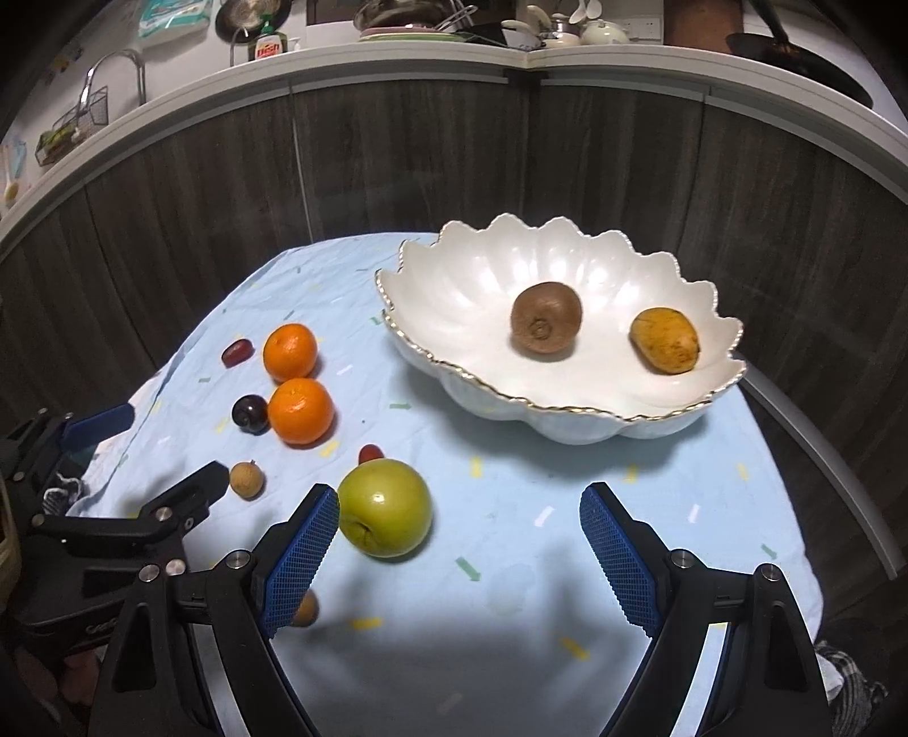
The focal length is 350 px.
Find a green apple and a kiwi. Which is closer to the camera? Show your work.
Green apple: pixel (385, 508), depth: about 14.4 cm
Kiwi: pixel (546, 317), depth: about 23.9 cm
Compare the depths: 14.4 < 23.9
Closer to the camera: green apple
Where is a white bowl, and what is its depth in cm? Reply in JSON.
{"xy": [454, 295], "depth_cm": 31.9}
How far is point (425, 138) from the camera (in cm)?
50.6
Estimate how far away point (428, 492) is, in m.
0.161
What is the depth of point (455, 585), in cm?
15.4
